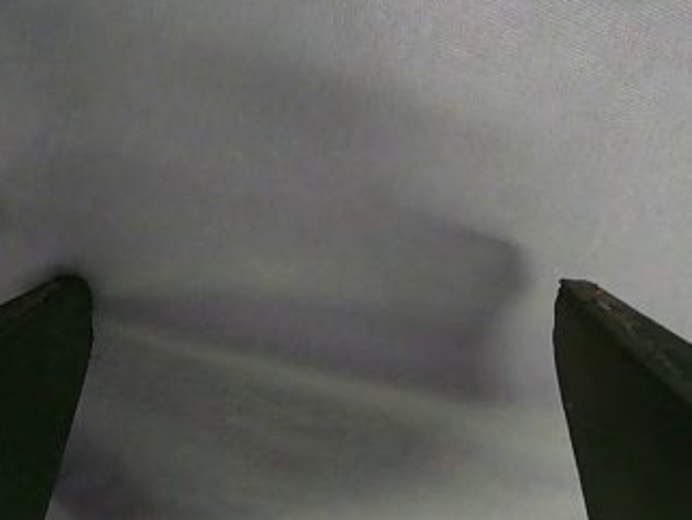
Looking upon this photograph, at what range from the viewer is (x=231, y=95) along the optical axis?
0.139 metres

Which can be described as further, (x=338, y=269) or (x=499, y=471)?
(x=499, y=471)

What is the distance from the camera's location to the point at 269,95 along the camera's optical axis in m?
0.140

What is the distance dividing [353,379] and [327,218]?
35mm

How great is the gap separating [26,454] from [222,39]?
7.0 centimetres

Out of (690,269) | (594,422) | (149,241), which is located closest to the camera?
(594,422)

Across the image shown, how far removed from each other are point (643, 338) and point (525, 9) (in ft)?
0.205

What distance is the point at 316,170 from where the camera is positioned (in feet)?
0.485

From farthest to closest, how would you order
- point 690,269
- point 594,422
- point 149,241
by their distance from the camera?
point 690,269, point 149,241, point 594,422

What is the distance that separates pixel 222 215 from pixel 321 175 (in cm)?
1.9

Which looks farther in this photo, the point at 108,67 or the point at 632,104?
the point at 632,104

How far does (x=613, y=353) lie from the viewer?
0.115 meters

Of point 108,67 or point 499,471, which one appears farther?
point 499,471

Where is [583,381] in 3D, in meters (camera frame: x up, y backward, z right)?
(-0.019, -0.131, 0.037)

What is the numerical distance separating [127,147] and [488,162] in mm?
64

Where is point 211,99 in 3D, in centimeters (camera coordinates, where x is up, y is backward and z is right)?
(2.7, -13.9, -2.2)

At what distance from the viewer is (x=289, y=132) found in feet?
0.472

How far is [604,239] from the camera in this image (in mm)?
166

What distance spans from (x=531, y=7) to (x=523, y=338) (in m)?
0.066

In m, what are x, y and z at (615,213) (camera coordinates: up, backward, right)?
(0.009, -0.164, 0.053)

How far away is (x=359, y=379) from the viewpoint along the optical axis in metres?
0.168

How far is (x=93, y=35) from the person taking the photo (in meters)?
0.131

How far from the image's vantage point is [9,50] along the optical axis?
0.129 m
